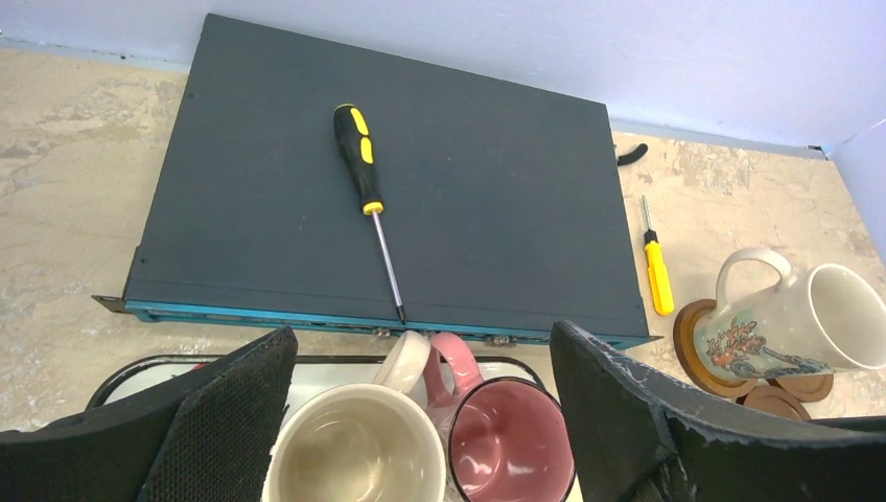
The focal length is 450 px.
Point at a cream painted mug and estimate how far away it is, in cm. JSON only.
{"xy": [803, 328], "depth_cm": 36.9}
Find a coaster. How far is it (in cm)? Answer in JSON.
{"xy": [691, 314], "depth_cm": 50.0}
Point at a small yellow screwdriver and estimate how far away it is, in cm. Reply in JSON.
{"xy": [659, 282], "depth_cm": 50.1}
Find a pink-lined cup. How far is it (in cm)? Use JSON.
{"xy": [496, 418], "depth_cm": 32.6}
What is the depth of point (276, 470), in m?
0.226
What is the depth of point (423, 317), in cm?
37.1
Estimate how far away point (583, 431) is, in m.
0.115
